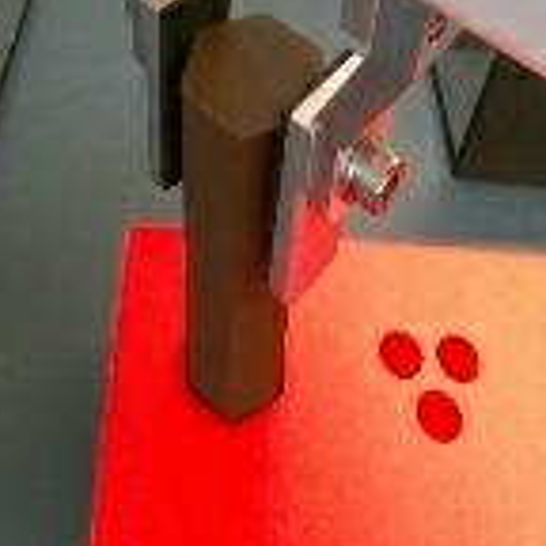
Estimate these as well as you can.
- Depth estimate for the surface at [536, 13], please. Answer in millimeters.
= 68
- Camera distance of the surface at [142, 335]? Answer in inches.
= 7.9
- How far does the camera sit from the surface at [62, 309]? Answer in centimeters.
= 25.9
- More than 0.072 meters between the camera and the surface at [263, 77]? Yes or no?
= Yes
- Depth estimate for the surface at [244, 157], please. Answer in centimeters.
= 12.3
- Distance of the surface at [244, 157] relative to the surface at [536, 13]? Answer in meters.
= 0.065
